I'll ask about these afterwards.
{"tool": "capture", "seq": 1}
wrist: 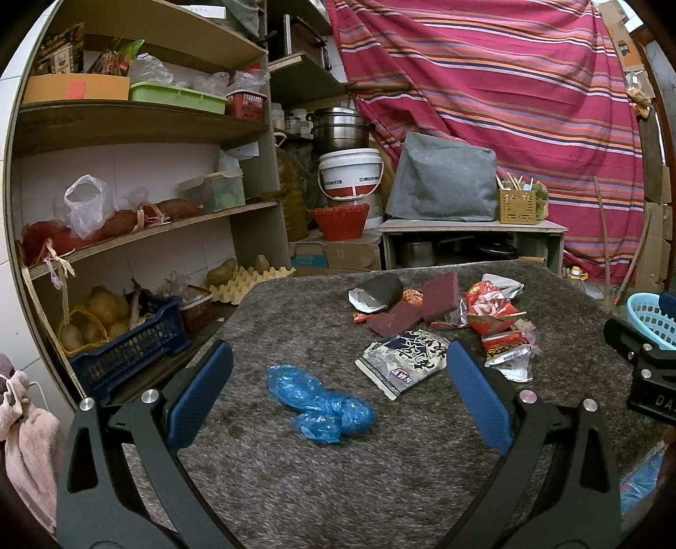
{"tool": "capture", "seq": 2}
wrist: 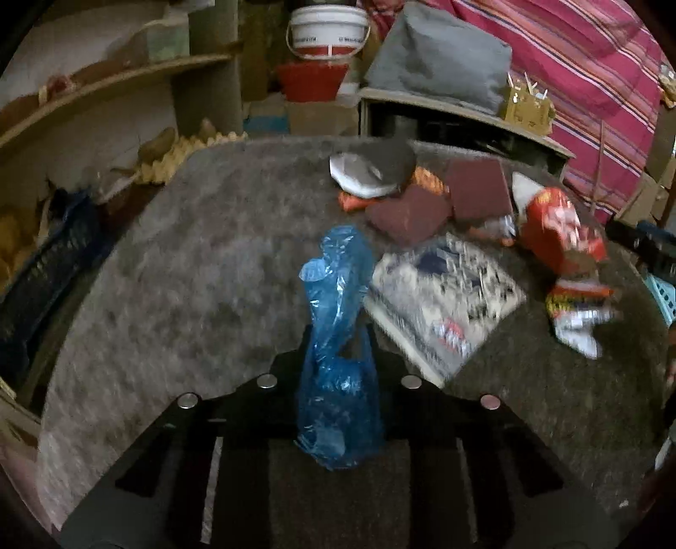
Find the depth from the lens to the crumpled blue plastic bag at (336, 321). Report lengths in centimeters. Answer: Approximately 10.8 cm.
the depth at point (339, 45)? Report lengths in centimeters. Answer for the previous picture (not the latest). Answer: Roughly 108.9 cm.
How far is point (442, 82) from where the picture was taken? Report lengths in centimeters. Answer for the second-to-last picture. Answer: Point (442, 82) sits about 98.4 cm away.
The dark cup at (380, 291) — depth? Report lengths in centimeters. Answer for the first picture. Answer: Roughly 42.3 cm.
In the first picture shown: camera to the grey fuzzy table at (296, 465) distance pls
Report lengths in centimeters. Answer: Approximately 18.2 cm.
